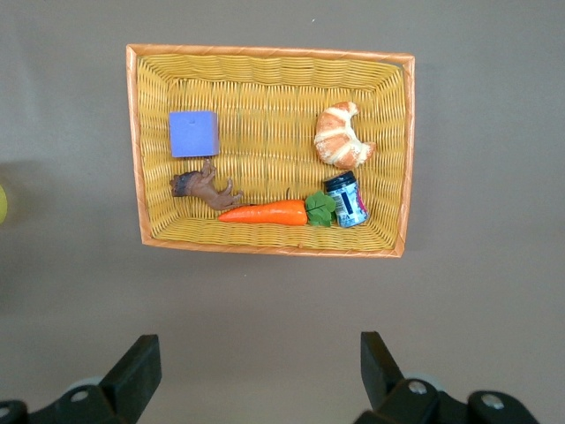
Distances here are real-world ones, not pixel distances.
The straight-line distance between pixel 56,15 and pixel 295,238 is 50cm.
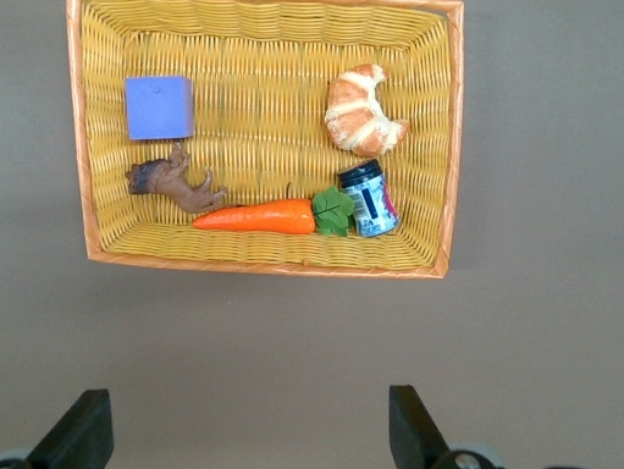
The straight-line distance between pixel 271,242 and pixel 174,235 is 11cm.
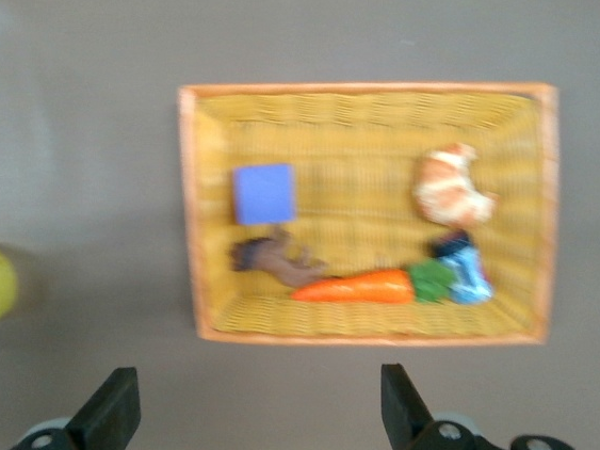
The straight-line distance between pixel 588,183 and pixel 367,363 is 35cm.
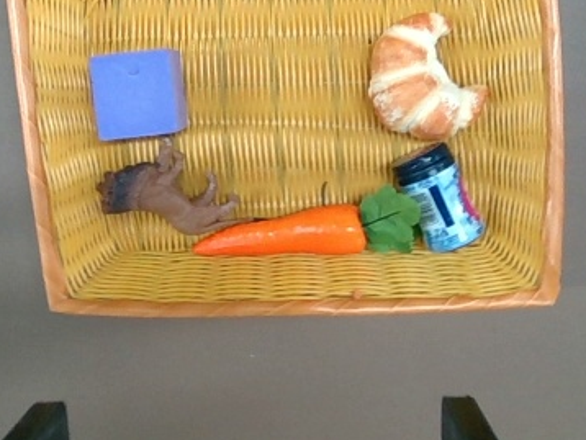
The straight-line distance between pixel 18,66 and pixel 33,144 is 6cm.
